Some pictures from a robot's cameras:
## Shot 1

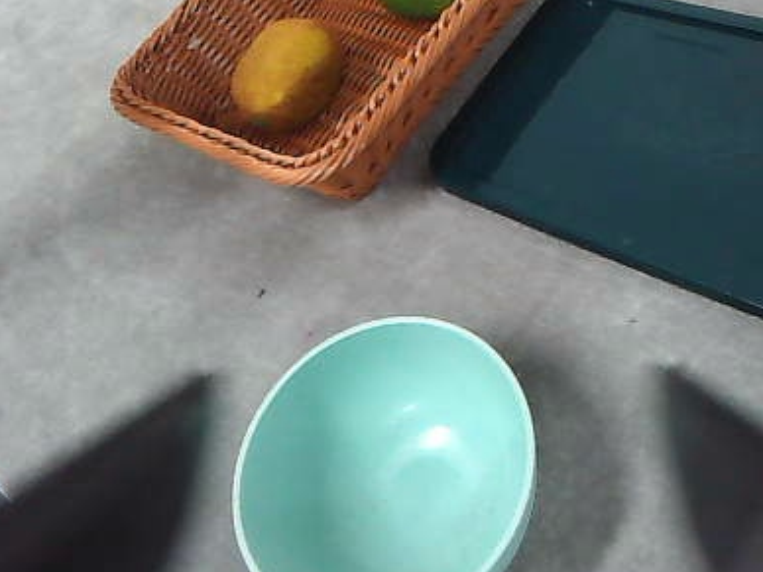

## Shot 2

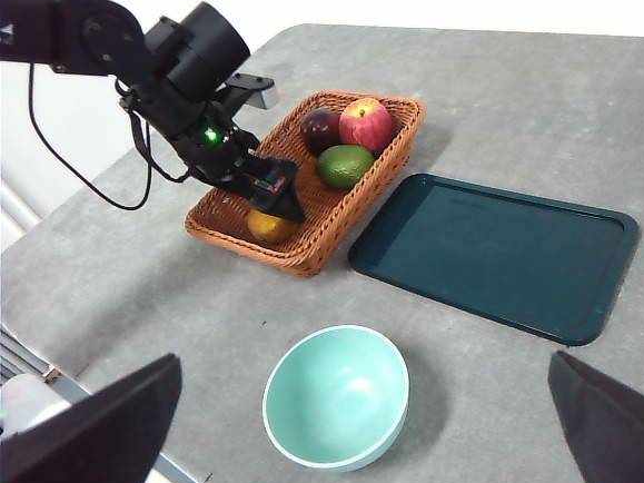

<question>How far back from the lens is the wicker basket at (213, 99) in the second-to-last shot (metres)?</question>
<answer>0.568 m</answer>
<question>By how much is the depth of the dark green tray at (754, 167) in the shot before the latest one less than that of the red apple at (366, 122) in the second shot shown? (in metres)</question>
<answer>0.186 m</answer>
